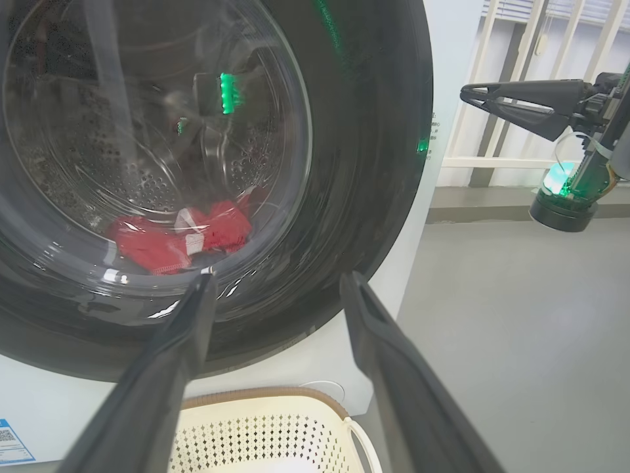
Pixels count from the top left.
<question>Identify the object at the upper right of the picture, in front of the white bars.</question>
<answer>It is a black robotic gripper on another robot arm.</answer>
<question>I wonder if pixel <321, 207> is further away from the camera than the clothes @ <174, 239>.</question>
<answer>Nope.</answer>
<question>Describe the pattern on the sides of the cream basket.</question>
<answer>Rows of small holes</answer>
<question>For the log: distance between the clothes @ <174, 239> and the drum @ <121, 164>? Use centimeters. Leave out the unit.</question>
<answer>10.6</answer>
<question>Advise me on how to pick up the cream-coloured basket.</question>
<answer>Grip it firmly by its rim or handle and lift it steadily.</answer>
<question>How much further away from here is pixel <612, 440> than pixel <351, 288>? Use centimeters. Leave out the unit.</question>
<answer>50.7</answer>
